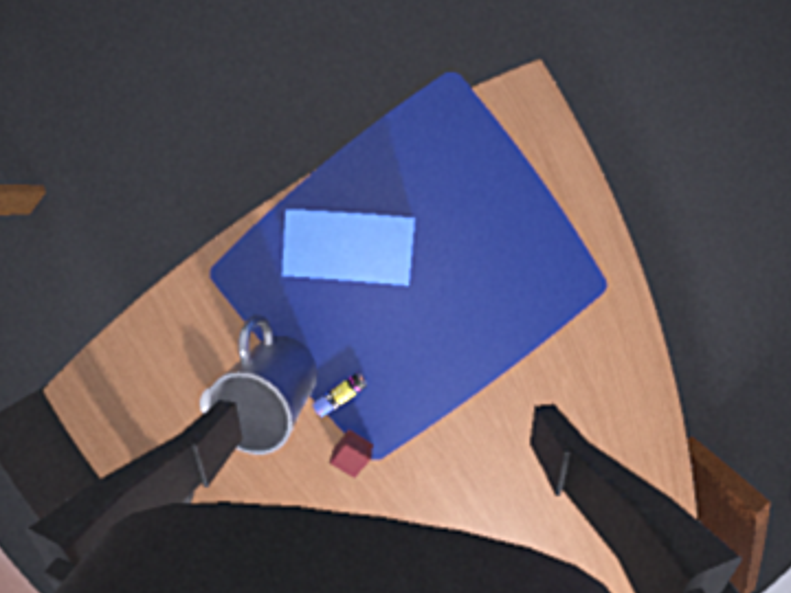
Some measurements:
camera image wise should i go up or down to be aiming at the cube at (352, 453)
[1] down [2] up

[1] down

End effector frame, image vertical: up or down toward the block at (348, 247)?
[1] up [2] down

[1] up

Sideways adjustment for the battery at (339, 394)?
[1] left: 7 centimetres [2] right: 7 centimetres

[1] left: 7 centimetres

